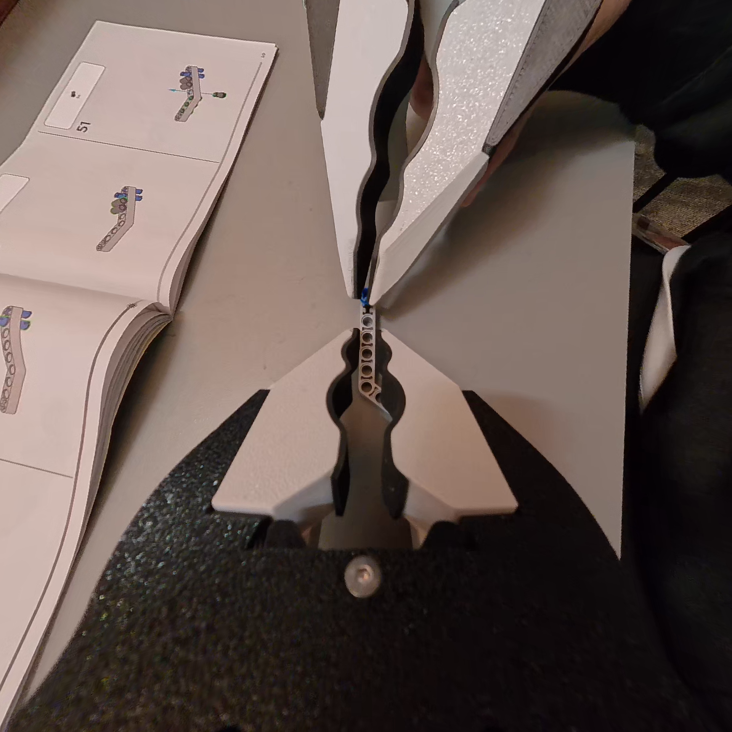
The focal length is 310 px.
Do you think the open instruction booklet seen at (99, 237) or point (72, 308) is closer to the camera?
Answer: point (72, 308)
Give the 3D distance separating the grey table seen at (495, 356) and the open instruction booklet seen at (99, 237). Report lengths in millimetres.
Answer: 213
Straight-line distance, point (25, 602) to point (447, 119) (millimetres)?
Answer: 240
